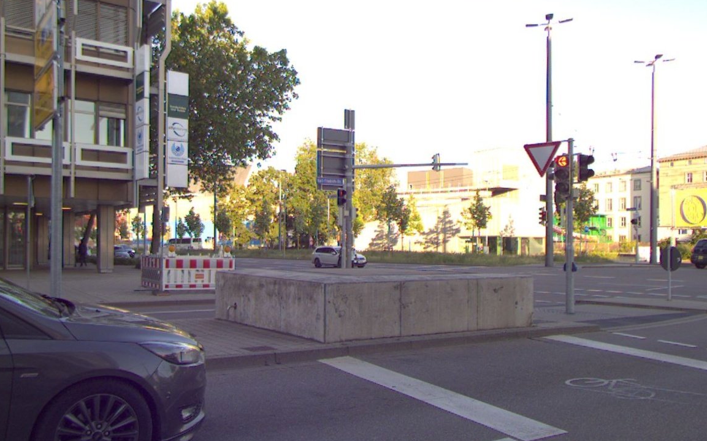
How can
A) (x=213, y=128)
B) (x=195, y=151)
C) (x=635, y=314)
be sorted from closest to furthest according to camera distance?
(x=635, y=314), (x=213, y=128), (x=195, y=151)

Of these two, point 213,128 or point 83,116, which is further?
point 213,128

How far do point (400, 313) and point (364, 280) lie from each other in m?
0.74

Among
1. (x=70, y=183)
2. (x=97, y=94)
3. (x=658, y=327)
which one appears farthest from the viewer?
(x=97, y=94)

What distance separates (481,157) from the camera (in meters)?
80.9

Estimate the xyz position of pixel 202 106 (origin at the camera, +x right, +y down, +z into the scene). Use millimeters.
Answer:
(-9112, -6548, 35735)

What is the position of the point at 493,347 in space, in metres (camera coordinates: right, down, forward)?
(1.80, 1.60, 8.00)

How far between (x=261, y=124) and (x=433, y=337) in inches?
1290

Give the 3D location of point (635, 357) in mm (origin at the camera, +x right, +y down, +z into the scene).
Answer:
(3427, 1620, 7677)

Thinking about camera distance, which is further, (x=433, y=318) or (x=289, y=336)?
(x=433, y=318)

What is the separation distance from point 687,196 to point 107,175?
71.6 meters

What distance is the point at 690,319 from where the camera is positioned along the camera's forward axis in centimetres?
1130

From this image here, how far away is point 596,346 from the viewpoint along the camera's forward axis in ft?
27.1

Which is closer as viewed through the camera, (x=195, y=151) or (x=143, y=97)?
(x=143, y=97)

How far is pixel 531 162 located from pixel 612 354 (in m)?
6.65

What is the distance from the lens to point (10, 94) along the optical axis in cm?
2253

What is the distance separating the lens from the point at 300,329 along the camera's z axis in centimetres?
794

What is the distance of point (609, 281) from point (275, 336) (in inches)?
681

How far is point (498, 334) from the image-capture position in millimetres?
8939

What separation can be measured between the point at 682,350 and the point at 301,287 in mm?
5013

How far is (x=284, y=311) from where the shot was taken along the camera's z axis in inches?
332

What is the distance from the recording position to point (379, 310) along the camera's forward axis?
8.12 meters

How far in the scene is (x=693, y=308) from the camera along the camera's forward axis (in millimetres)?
13039
